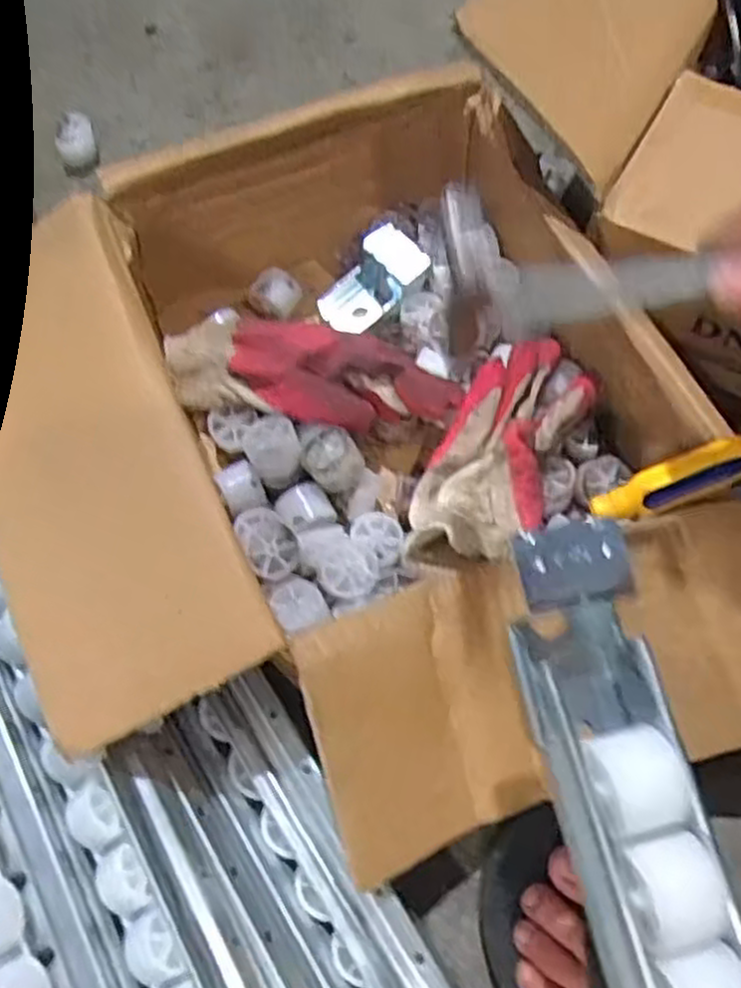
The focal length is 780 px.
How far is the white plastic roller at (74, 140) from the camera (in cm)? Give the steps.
Endpoints: (67, 112), (85, 175)
Physical span: about 5.9 cm
Apparent span = sqrt((85 - 67)^2 + (175 - 112)^2) = 66 px
Depth = focal length * physical span / apparent span = 780 * 5.9 / 66 = 69.7 cm
